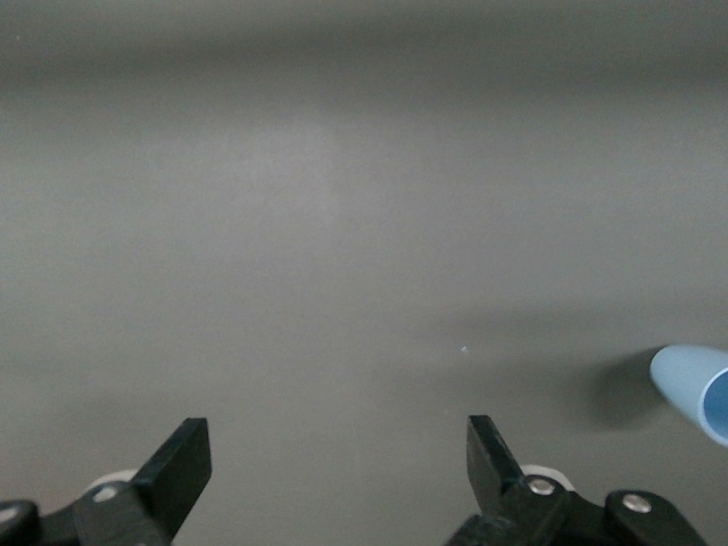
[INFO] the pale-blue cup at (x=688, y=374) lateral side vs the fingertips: right
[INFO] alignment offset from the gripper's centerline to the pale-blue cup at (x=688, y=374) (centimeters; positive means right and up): 31.6, -5.2
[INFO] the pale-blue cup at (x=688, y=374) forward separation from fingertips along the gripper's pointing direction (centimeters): 24.9
